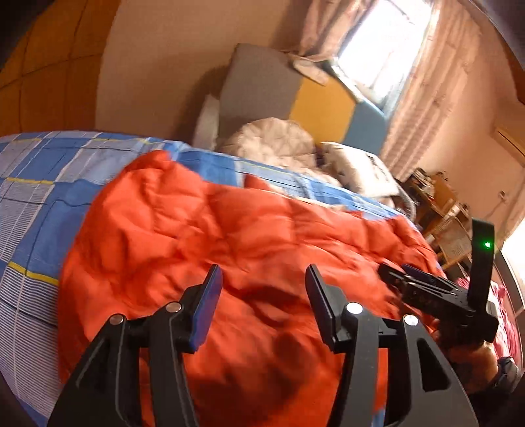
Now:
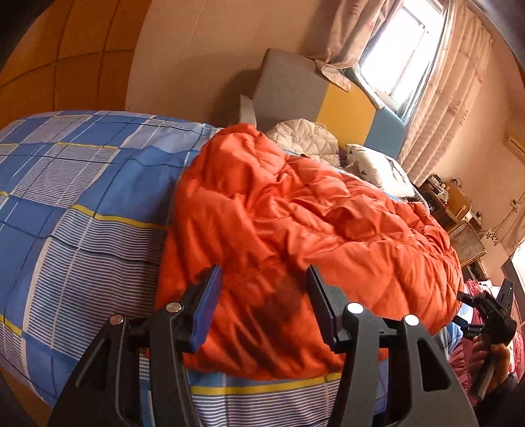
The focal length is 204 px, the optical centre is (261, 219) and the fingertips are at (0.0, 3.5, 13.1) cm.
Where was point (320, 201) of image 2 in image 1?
[238, 263]
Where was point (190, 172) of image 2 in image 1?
[79, 237]
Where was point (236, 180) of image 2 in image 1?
[110, 258]
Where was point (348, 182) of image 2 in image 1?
[296, 217]
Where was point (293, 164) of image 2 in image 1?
[215, 203]
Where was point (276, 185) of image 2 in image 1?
[163, 255]
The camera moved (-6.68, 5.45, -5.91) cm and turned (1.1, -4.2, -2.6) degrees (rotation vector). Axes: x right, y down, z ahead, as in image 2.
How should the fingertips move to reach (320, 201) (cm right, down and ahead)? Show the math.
In image 1: (238, 263)
Lens distortion: small
Corrected for the turn = (238, 263) rotated by (-1.1, 4.2, 2.6) degrees = (251, 266)
Disparity in x = 251 - 320 = -69 px
Pixels from centre = 251 - 261 = -10 px
Depth = (focal length * move right - pixels from centre * move ahead) / disparity = (204 * (-6.68) - (-10) * (-5.91)) / (-69) = (-1362.72 - 59.1) / (-69) = -1421.82 / (-69) = 20.6 cm
Right of the camera: about 6.1 cm
Down from the camera: about -1.9 cm
Offset = (right, down, depth) - fingertips = (6.1, -1.9, 20.6) - (0.0, 3.5, 13.1) = (6.1, -5.4, 7.5) cm
Would the fingertips close on that exact spot? no
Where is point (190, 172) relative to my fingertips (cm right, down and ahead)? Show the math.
In image 1: (79, 237)
Lens distortion: too large to triangulate
Depth by eye: about 17.1 cm
Right of the camera: about -6.4 cm
Down from the camera: about -4.2 cm
Offset = (right, down, depth) - fingertips = (-6.4, -4.2, 17.1) - (0.0, 3.5, 13.1) = (-6.4, -7.7, 4.0) cm
Would the fingertips close on that exact spot? no
